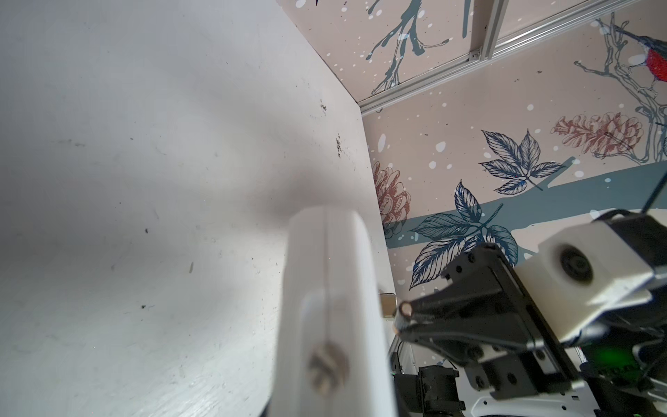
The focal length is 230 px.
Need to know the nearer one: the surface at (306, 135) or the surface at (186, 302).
the surface at (186, 302)
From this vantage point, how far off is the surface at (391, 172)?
85.4 cm
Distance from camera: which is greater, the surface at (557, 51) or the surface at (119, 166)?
the surface at (557, 51)
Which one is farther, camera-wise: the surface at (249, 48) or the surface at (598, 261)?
the surface at (249, 48)
